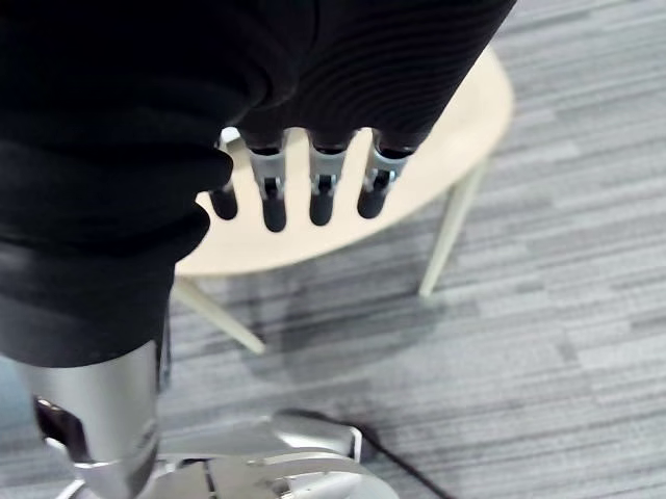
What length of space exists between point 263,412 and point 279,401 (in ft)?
0.109

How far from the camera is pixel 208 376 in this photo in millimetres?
622

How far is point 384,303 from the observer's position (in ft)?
2.018

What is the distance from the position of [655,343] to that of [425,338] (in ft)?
1.190

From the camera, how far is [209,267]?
0.781 feet

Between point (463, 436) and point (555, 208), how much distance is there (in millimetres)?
462

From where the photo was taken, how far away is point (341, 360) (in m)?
0.590

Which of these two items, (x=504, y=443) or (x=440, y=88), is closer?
(x=440, y=88)

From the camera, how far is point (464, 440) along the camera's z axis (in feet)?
1.678

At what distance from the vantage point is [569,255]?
1.900ft

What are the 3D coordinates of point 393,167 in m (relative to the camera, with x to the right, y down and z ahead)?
(0.025, -0.033, 0.110)

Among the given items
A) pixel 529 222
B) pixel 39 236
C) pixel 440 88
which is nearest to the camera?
pixel 39 236

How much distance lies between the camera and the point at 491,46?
0.802 m

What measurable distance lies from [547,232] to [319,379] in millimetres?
515

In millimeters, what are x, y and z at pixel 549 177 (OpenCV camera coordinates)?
(463, -174, 643)

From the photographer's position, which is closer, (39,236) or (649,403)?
(39,236)

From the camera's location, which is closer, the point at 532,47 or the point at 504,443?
the point at 504,443

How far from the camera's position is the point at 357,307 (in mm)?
621

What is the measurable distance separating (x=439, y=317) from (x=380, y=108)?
1.863ft

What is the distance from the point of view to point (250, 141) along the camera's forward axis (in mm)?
89

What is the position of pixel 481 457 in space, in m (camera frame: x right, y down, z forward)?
(0.250, 0.311, 0.499)

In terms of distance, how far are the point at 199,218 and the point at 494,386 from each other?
23.87 inches

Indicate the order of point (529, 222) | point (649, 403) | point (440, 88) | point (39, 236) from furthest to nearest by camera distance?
point (529, 222)
point (649, 403)
point (440, 88)
point (39, 236)
